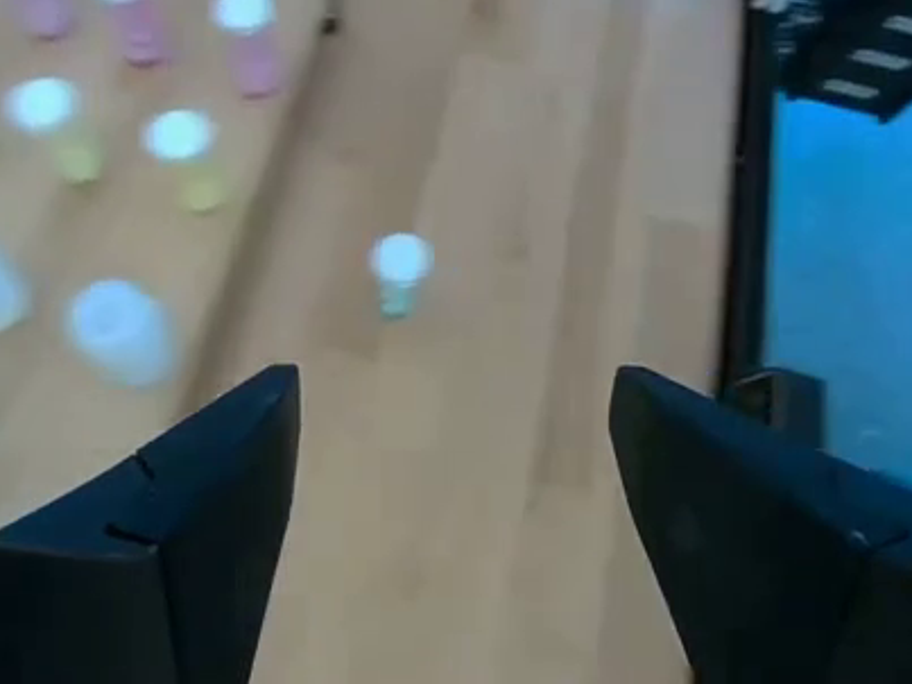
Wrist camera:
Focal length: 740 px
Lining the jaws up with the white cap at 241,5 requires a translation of 3.4 in left and 2.4 in up.
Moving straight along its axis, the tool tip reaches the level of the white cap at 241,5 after 11.7 in.
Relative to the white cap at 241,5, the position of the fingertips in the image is lower.
